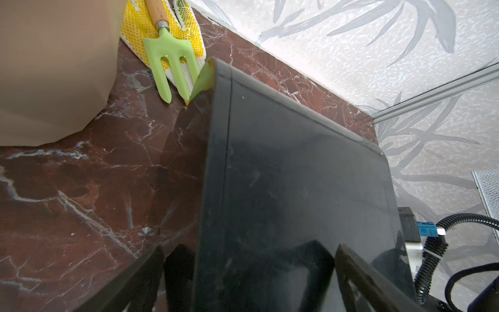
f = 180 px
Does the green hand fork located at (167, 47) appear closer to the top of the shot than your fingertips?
Yes.

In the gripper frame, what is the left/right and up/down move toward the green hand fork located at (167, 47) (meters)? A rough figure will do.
0.12 metres to the left and 0.10 metres up.

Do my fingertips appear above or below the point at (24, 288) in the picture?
Above.

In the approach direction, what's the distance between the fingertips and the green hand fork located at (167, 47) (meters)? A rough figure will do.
0.23 metres.

